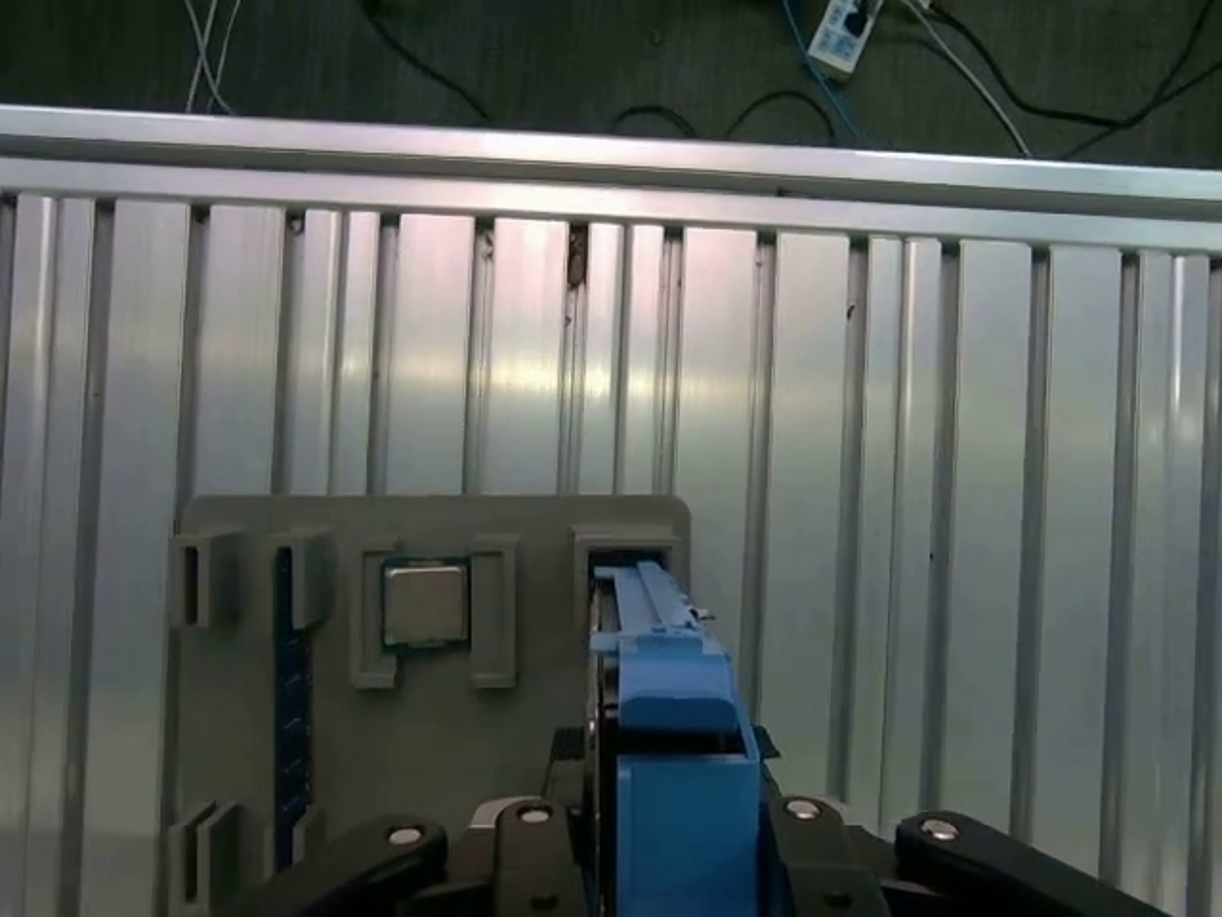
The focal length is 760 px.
**Question:** A horizontal line sweeps down the photo from the top edge. Which of the fixture or the disk does it touch first?
(A) the disk (B) the fixture
**Answer:** B

**Question:** Viewed upside down, would the disk look lower in the photo than the fixture?
(A) no (B) yes
**Answer:** A

**Question:** If the camera faces along -z, as in OpenGL, which would have the smaller z coordinate, the disk or the fixture?
(A) the fixture (B) the disk
**Answer:** A

**Question:** After rotating the image a quarter turn to the left, would the fixture sit above or below the disk?
(A) above (B) below
**Answer:** B

**Question:** If the disk is nudged a bit to the left in the camera view, does the horizontal gap between it and the small square chip at pixel (424, 602) shrink?
(A) no (B) yes
**Answer:** B

**Question:** Under the convention that brightness falls off with distance from the lens in a depth image, which object shows up more dimly, the small square chip at pixel (424, 602) or the disk?
(A) the small square chip (B) the disk
**Answer:** A

